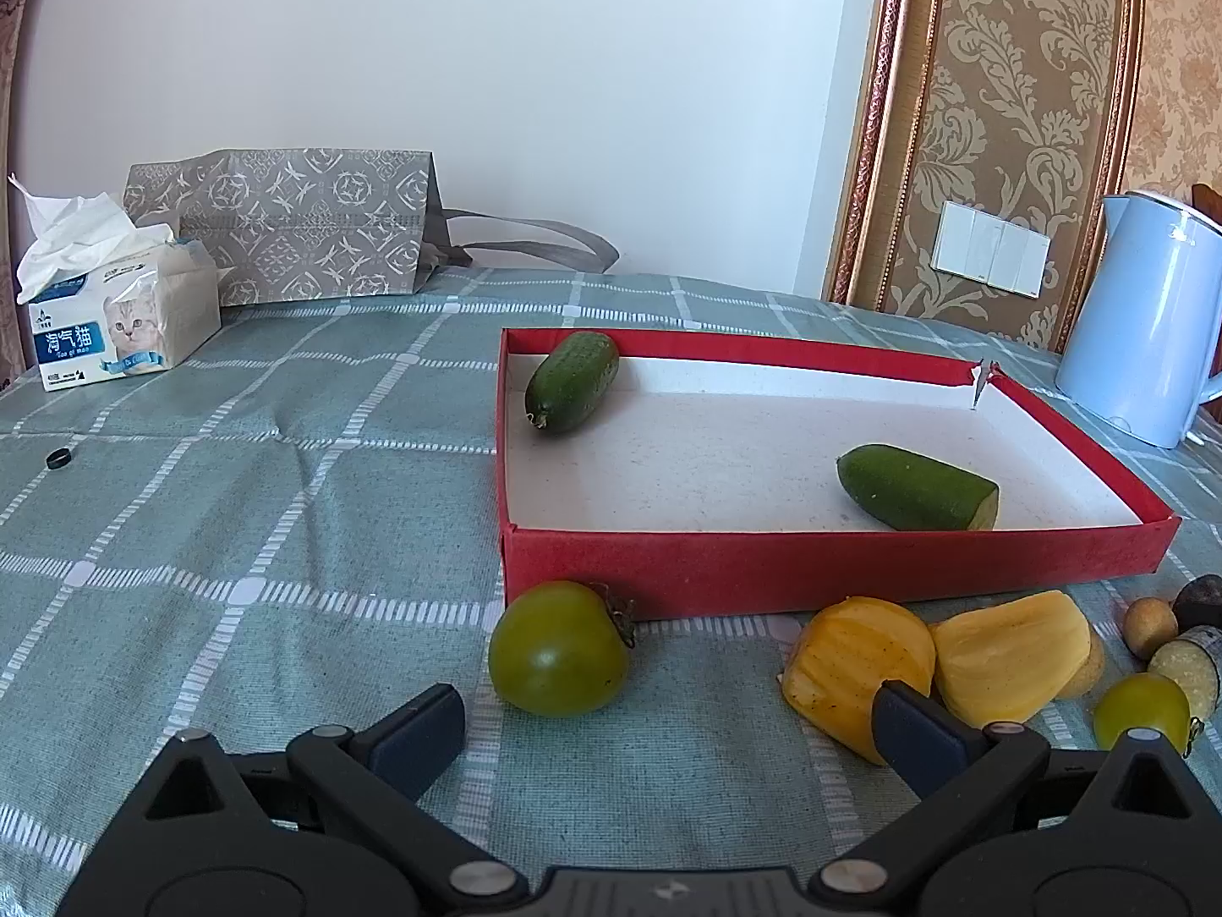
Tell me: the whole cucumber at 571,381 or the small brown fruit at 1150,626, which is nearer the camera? the small brown fruit
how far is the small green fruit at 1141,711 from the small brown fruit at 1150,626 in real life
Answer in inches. 2.9 inches
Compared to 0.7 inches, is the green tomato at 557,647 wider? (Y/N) Y
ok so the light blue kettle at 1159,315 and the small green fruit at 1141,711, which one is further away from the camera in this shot the light blue kettle
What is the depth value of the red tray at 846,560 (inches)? 7.4 inches
